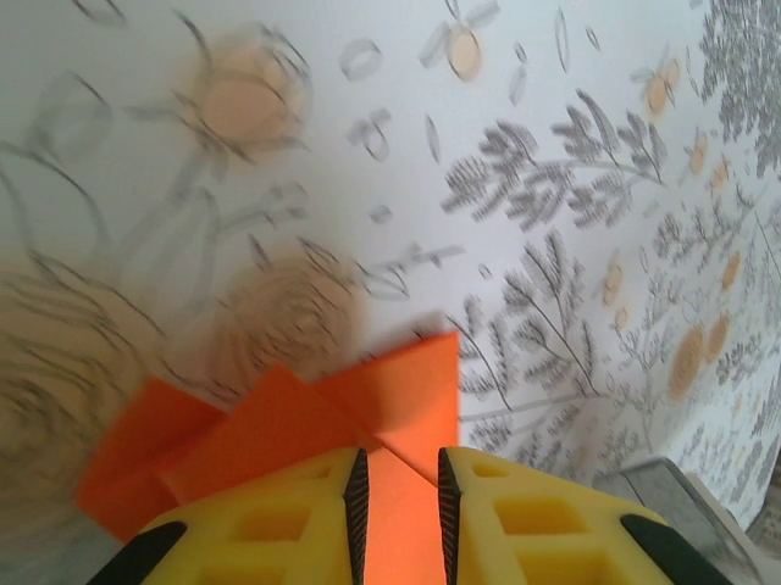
* **end effector to the paper seen at (404, 390) axial:** 13 mm
* **planar fingertip move to the paper seen at (404, 390):** right 0 mm, then up 8 mm
